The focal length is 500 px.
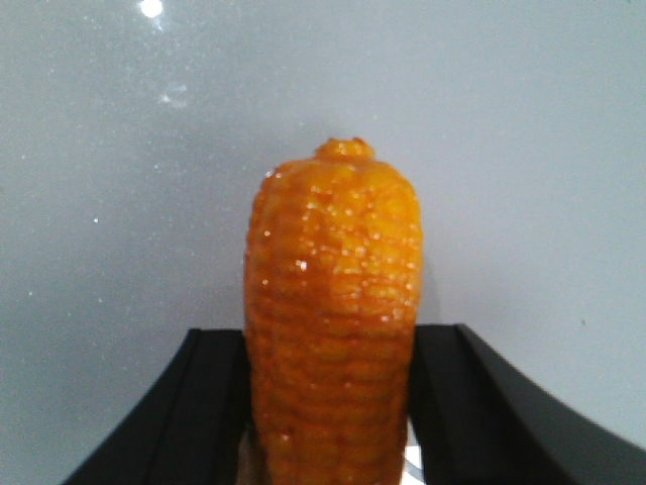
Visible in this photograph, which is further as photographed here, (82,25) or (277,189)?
(82,25)

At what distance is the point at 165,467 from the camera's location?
2.90 inches

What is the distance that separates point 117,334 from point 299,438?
0.07 m

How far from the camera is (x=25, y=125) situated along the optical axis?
14.6cm

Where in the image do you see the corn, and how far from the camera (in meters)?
(333, 322), 0.097 meters

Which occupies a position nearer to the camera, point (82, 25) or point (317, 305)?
point (317, 305)

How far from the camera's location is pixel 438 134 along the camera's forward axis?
0.494ft

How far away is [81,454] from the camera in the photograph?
0.460 feet

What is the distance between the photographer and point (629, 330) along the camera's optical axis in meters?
0.15

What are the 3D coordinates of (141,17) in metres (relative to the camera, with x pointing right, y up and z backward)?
(-0.053, 0.063, -0.150)

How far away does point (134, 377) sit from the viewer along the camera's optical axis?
0.14 meters

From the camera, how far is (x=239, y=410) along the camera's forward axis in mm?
100

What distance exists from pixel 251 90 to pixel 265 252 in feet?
0.22

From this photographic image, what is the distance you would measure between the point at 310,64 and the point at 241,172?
3.9 cm

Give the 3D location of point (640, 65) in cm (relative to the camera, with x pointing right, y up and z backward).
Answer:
(9.9, 5.1, -15.5)

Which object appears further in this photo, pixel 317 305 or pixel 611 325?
pixel 611 325

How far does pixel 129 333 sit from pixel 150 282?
16 mm

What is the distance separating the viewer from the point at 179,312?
144mm
